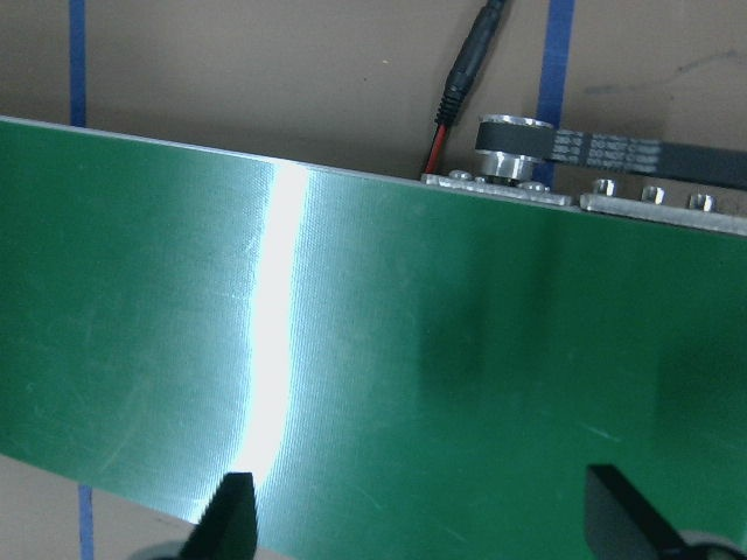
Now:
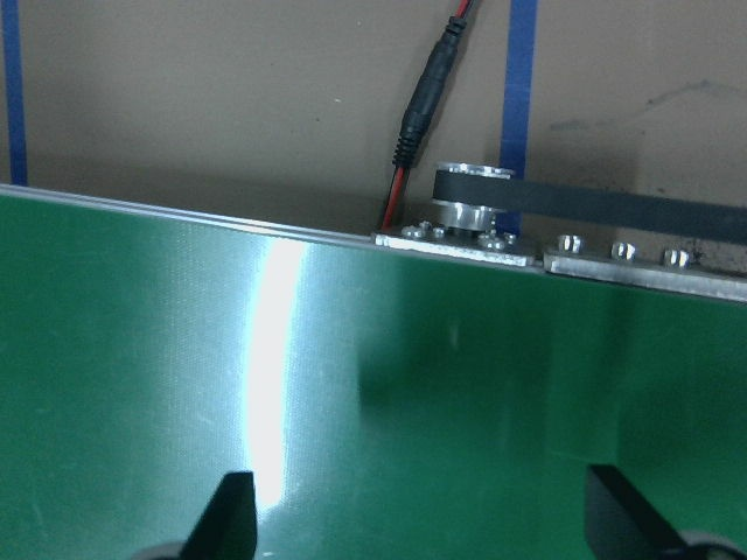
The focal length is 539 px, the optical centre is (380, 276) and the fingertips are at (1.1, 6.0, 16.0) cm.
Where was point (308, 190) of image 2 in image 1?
[353, 145]
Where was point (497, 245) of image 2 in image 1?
[537, 187]
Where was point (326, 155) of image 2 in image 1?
[371, 113]
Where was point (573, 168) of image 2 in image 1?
[605, 129]
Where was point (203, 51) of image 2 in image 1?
[259, 12]
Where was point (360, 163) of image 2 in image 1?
[403, 122]
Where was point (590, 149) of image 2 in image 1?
[621, 112]
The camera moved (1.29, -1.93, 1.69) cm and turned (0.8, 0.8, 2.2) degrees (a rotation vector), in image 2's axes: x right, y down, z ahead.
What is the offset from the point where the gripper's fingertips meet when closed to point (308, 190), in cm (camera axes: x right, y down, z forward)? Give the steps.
In image 1: (353, 145)
Lens distortion: small
Corrected for the turn = (353, 145) rotated by (-0.8, -0.8, -2.2) degrees = (341, 154)
Shift in y = 154 − 190 = -36 px
Pixels from centre = 154 − 276 = -122 px
Depth = (focal length × move down − pixels from centre × move ahead) ÷ shift = (539 × (-1.93) − (-122) × 1.69) ÷ (-36) = (-1040.27 − (-206.18)) ÷ (-36) = -834.09 ÷ (-36) = 23.2 cm
Right of the camera = (x − centre x) × depth ÷ focal length = (308 − 380) × 23.2 ÷ 539 = -3.1 cm
Down from the camera = (y − centre y) × depth ÷ focal length = (190 − 276) × 23.2 ÷ 539 = -3.7 cm
Offset = (right, down, depth) − fingertips = (-3.1, -3.7, 23.2) − (1.1, 6.0, 16.0) = (-4.2, -9.7, 7.2) cm
Between the fingers? no
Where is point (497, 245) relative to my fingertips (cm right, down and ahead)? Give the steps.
In image 1: (537, 187)
Lens distortion: small
Corrected for the turn = (537, 187) rotated by (-0.8, -0.8, -2.2) degrees = (525, 189)
Shift in y = 189 − 245 = -56 px
Pixels from centre = 189 − 276 = -87 px
Depth = (focal length × move down − pixels from centre × move ahead) ÷ shift = (539 × (-1.93) − (-87) × 1.69) ÷ (-56) = (-1040.27 − (-147.03)) ÷ (-56) = -893.24 ÷ (-56) = 16.0 cm
Right of the camera = (x − centre x) × depth ÷ focal length = (497 − 380) × 16.0 ÷ 539 = 3.5 cm
Down from the camera = (y − centre y) × depth ÷ focal length = (245 − 276) × 16.0 ÷ 539 = -0.9 cm
Offset = (right, down, depth) − fingertips = (3.5, -0.9, 16.0) − (1.1, 6.0, 16.0) = (2.4, -6.9, 0.0) cm
Between the fingers? no
